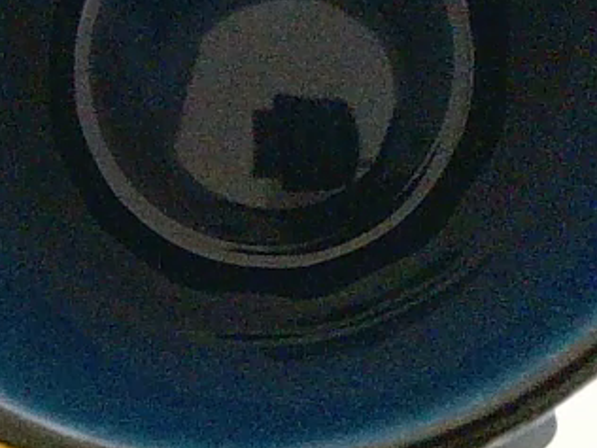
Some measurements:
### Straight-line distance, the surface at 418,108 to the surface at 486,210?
Somewhere around 2.8 cm.

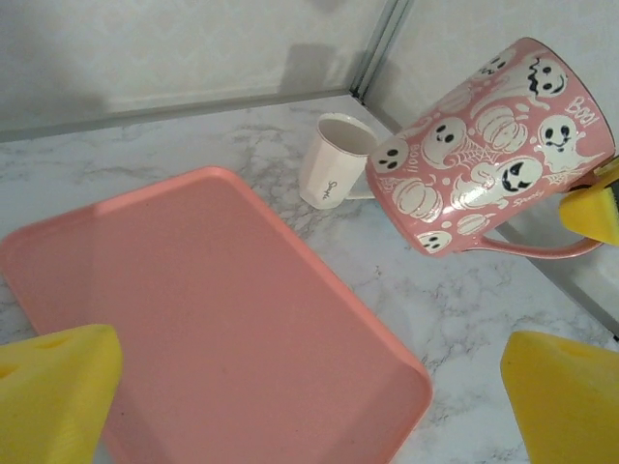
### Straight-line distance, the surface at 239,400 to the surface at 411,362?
Somewhere around 18.7 cm.

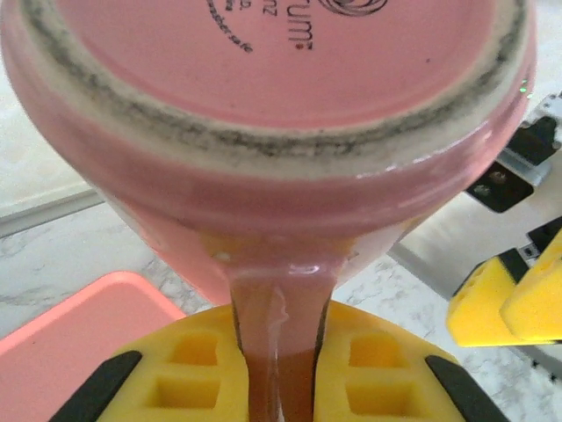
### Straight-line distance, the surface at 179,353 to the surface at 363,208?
Somewhere around 4.3 cm.

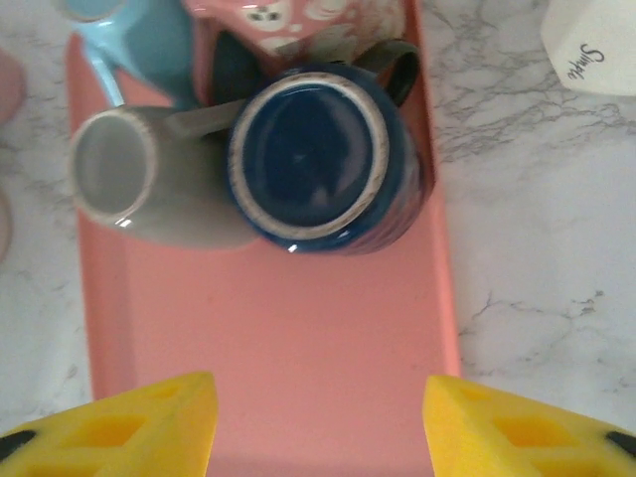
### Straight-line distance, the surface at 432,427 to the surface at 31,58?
Somewhere around 42.1 cm.

